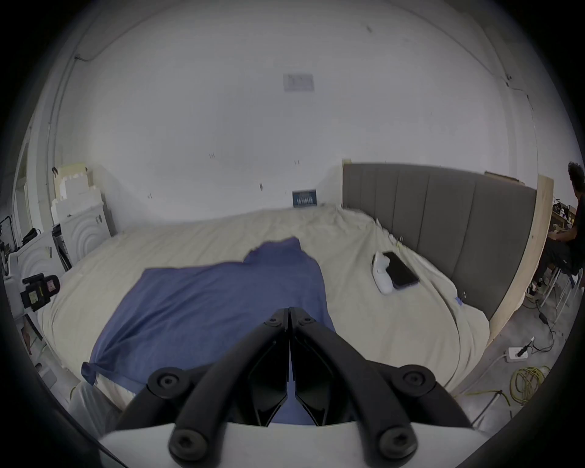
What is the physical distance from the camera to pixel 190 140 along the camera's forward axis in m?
1.011

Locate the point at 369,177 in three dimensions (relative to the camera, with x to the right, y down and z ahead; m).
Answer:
(0.367, -0.271, 0.751)

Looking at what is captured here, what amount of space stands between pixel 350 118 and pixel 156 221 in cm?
178.1

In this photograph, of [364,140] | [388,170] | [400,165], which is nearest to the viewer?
[400,165]

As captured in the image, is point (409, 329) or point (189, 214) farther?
point (189, 214)

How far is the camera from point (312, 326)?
0.264 feet

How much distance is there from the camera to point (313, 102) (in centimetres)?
100.6

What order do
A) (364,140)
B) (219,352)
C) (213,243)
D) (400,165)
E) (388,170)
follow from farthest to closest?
(364,140), (213,243), (388,170), (400,165), (219,352)

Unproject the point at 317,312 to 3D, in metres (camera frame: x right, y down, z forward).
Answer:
(0.052, 0.168, 0.346)

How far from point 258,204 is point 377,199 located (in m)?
0.835

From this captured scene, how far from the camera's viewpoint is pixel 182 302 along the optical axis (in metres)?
0.386

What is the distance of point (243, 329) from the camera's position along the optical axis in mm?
319

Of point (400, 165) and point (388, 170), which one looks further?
point (388, 170)

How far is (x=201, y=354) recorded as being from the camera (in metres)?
0.255

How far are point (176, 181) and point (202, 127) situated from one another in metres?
0.452

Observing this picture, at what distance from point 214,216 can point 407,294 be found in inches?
50.87

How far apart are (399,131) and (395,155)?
0.224 metres

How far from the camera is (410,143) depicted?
3.787 ft

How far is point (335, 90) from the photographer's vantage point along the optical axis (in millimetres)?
974

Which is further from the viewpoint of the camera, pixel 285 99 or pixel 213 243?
pixel 285 99

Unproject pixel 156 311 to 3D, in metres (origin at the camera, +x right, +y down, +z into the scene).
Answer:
(-0.369, 0.208, 0.344)

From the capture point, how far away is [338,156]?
3.837 feet

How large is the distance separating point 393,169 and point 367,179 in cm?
22.4
